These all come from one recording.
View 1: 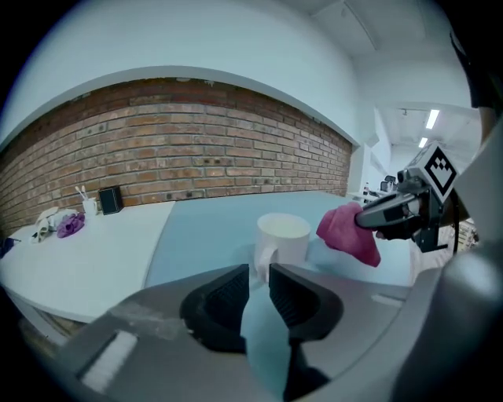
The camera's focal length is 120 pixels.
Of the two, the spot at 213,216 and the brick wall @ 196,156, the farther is the brick wall @ 196,156.
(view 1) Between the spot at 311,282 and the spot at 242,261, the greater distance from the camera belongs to the spot at 242,261.
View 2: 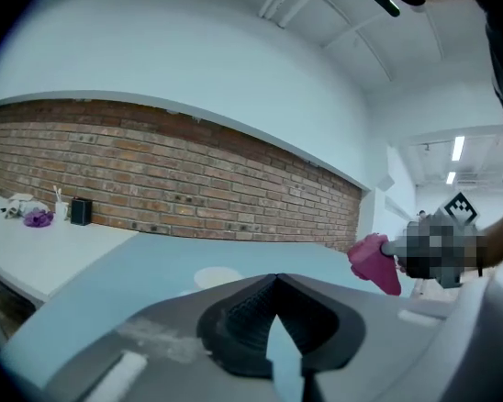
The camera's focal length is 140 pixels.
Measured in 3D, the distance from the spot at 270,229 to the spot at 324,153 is 27.3 inches.
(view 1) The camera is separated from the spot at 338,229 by 7.1 inches.
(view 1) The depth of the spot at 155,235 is 10.4 inches.
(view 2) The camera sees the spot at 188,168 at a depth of 28.3 inches.
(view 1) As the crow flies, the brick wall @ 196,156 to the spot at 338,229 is 25.8 inches.
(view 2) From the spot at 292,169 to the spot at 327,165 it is 11.9 inches.
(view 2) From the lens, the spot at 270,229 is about 35.6 inches away.
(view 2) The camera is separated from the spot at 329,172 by 44.2 inches.
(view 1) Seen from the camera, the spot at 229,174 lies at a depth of 26.4 inches.
